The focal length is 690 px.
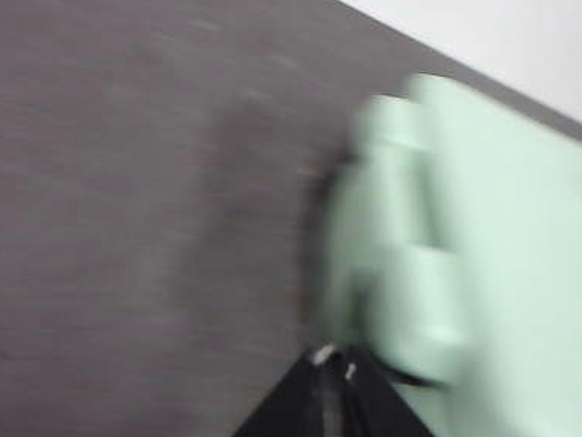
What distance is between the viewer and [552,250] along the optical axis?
30.5cm

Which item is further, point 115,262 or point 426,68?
point 426,68

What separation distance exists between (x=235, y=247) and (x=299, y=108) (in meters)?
0.174

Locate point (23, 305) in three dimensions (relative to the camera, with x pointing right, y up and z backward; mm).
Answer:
(-99, -33, -268)

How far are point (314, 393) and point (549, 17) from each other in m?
0.710

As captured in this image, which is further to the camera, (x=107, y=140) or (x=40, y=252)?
(x=107, y=140)

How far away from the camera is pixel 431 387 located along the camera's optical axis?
0.251m

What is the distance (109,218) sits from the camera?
322mm

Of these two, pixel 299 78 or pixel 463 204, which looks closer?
pixel 463 204

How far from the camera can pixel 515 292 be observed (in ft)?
0.872

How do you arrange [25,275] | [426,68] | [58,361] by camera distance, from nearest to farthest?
[58,361], [25,275], [426,68]

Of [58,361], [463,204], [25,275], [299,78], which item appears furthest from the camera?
[299,78]

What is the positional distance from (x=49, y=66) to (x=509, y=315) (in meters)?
0.277

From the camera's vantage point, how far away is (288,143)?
0.447 m

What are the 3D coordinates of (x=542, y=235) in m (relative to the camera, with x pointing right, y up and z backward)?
(0.115, -0.008, -0.312)

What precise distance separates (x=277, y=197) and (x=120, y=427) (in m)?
0.178

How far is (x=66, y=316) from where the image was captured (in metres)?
0.273

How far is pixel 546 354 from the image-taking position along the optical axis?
244 millimetres

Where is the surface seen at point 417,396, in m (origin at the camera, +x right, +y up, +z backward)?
(0.046, -0.065, -0.253)

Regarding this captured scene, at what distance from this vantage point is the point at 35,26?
16.15 inches

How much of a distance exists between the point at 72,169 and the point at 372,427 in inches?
10.78

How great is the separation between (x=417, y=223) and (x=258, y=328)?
0.281 feet

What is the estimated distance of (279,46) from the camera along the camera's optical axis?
21.70 inches
